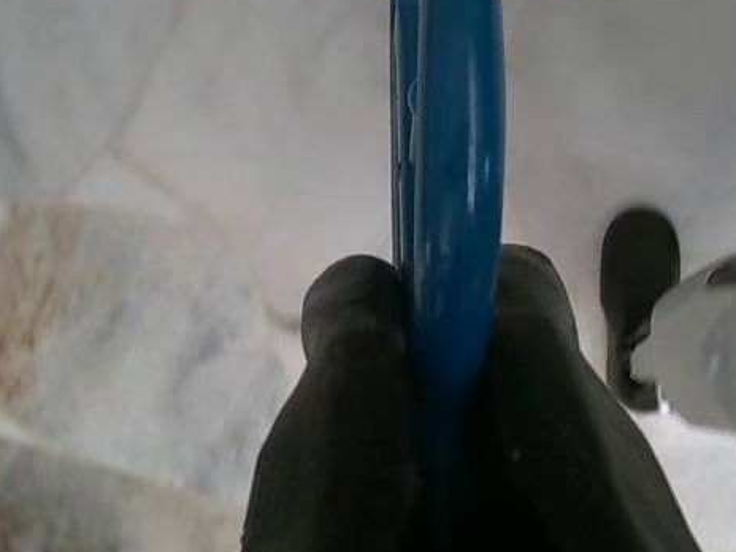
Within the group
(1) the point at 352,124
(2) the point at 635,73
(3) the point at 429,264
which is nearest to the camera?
(3) the point at 429,264

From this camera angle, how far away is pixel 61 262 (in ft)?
2.388

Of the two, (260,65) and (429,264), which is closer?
(429,264)

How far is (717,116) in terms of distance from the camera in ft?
1.839

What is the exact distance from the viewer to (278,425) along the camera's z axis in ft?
0.214

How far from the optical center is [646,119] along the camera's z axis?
1.876 ft

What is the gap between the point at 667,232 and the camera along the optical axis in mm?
578

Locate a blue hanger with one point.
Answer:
(454, 83)

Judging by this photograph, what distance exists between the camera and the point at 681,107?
565 mm

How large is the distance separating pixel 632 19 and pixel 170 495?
2.304ft

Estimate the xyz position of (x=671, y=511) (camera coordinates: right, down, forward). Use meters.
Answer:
(0.030, 0.023, 0.062)

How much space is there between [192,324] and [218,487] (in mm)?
193

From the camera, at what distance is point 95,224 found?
709mm

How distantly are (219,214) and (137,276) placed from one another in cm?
12.4

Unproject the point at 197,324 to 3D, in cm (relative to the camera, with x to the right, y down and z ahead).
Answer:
(-18.8, 5.4, 70.6)

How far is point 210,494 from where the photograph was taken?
741mm

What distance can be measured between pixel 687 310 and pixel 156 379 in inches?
22.68

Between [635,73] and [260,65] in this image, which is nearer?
[635,73]
